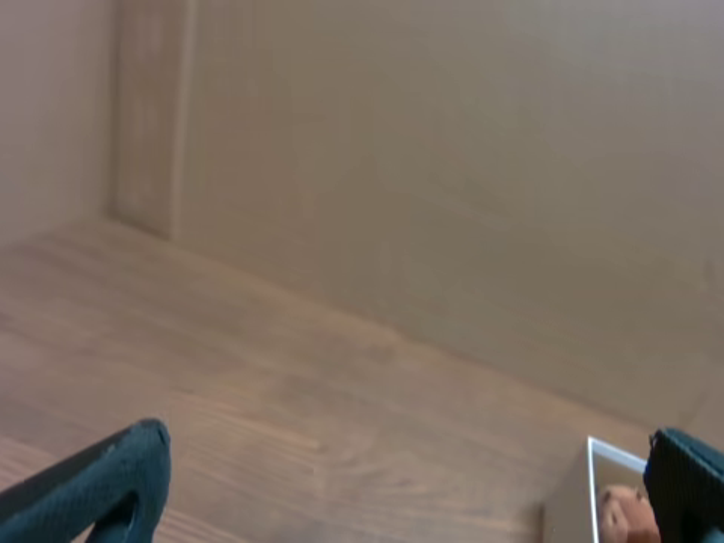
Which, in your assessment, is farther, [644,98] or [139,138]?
[139,138]

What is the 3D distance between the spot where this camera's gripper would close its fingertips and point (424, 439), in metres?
0.483

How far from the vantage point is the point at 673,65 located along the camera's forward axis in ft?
1.610

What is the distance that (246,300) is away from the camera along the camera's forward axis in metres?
0.694

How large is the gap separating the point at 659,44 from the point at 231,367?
1.923 feet

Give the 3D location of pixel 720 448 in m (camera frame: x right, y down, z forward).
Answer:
(0.519, 0.258, 0.655)

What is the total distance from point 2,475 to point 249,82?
48.0cm

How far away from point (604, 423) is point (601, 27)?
1.659ft

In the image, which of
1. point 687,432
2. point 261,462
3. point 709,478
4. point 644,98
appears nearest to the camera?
point 709,478

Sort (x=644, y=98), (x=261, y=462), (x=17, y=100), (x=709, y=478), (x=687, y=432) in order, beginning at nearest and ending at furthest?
(x=709, y=478)
(x=261, y=462)
(x=644, y=98)
(x=17, y=100)
(x=687, y=432)

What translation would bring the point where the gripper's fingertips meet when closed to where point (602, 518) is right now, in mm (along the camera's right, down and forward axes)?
(192, 173, 293)

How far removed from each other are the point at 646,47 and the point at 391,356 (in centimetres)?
47.5

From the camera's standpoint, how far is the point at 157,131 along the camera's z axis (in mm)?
706

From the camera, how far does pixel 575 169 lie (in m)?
0.562

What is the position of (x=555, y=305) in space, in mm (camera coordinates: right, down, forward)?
(262, 46, 638)

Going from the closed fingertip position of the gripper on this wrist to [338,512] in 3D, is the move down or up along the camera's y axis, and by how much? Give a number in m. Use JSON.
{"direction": "down", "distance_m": 0.184}

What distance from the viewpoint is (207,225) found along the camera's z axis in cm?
74.4

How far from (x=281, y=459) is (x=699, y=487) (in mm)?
454

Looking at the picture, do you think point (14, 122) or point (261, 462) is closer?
point (261, 462)

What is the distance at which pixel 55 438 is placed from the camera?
1.466 feet

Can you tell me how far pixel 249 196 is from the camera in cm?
70.4

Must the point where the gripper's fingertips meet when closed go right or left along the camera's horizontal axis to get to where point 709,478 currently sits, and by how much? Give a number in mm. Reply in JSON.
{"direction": "right", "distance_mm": 45}

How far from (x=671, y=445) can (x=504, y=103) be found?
537 mm

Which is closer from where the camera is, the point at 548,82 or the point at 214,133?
the point at 548,82

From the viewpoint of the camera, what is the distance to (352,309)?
73.2 cm

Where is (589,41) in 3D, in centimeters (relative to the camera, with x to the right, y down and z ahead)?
(24.5, -24.9, 50.5)

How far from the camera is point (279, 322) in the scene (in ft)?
2.194
